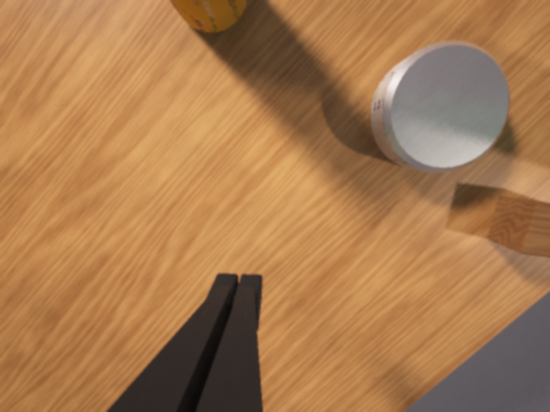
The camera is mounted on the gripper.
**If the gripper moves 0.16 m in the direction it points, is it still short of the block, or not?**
nope

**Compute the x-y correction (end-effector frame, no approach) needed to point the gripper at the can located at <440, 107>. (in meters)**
0.124 m to the right, 0.085 m up

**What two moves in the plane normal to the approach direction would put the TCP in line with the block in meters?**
0.194 m to the right, 0.003 m up

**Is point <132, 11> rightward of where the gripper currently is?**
nope

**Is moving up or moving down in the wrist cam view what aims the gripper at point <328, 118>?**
up

